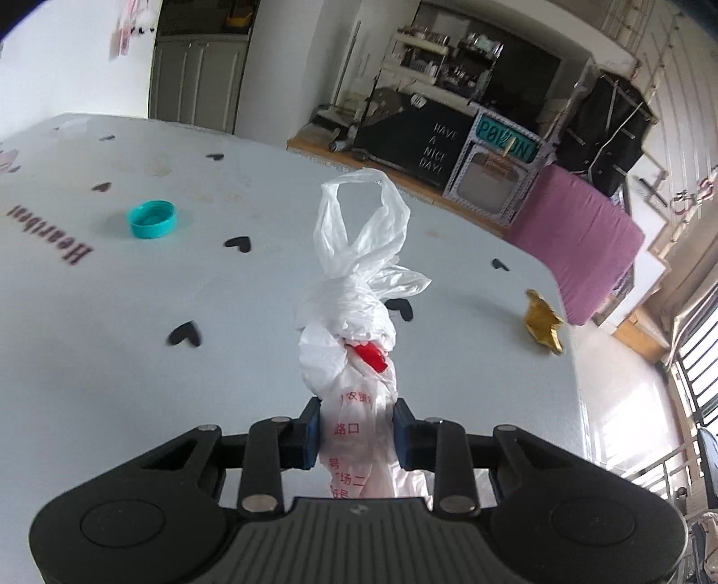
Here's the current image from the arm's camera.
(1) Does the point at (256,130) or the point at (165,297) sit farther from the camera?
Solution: The point at (256,130).
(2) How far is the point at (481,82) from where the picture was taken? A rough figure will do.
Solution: About 5 feet.
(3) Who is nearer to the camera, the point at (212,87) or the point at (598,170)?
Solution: The point at (598,170).
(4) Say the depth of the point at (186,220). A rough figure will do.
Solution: About 1 foot.
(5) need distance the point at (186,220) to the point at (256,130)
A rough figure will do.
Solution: About 7 feet.
